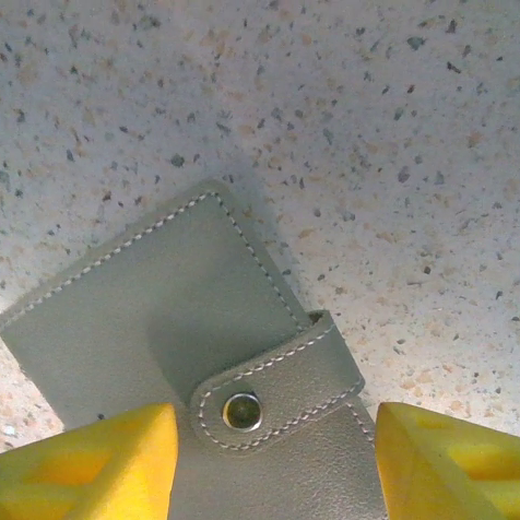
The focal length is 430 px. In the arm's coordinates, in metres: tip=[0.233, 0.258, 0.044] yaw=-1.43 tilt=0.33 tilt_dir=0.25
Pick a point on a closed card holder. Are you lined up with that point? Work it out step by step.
Closed card holder: at (169, 317)
Where the gripper would land: (277, 397)
Offset right in the picture ≈ -0.027 m
Offset up in the picture ≈ 0.020 m
Picture right, in the arm's axes = (cos(yaw), sin(yaw)) = (cos(-1.43), sin(-1.43)) = (0.140, -0.990)
Picture up, in the arm's axes = (-sin(yaw), cos(yaw)) = (0.990, 0.140)
Move = offset right × picture right + offset up × picture up = -0.027 × (0.140, -0.990) + 0.020 × (0.990, 0.140) = (0.016, 0.030) m
Target = tip + move = (0.233, 0.258) + (0.016, 0.030) = (0.249, 0.288) m
Length of the move = √(0.016² + 0.030²) = 0.034 m
Lined up (within 0.02 m)? 0.034 ≥ 0.02, so no
